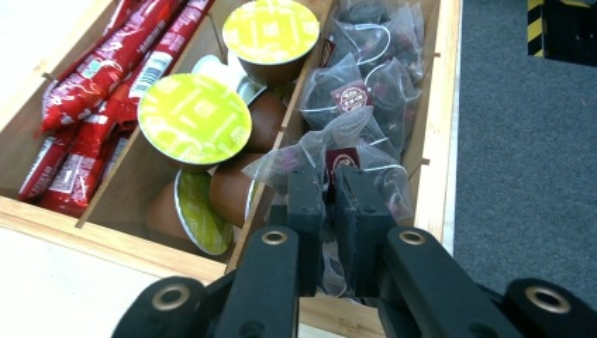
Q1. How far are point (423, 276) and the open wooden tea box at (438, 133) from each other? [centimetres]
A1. Approximately 10.7 cm.

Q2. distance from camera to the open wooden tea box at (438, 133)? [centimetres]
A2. Somewhere near 14.8 cm.

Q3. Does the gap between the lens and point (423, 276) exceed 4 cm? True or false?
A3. True.

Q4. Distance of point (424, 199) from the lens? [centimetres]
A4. It's about 13.3 cm away.

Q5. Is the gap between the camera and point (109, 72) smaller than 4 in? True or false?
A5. False.

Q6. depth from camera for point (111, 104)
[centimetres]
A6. About 17.0 cm from the camera.

